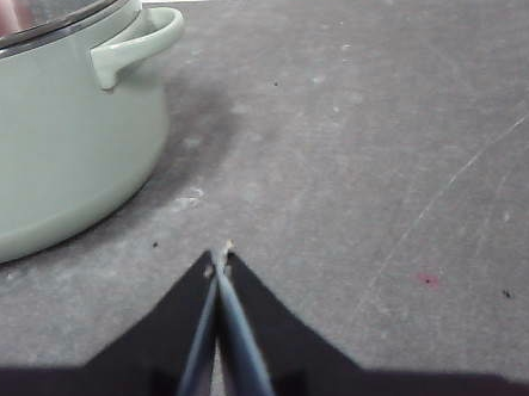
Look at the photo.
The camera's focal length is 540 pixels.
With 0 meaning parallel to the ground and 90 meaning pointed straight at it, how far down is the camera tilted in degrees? 37
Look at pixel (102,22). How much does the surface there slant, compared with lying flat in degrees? 74
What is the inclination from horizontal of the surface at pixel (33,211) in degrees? 89
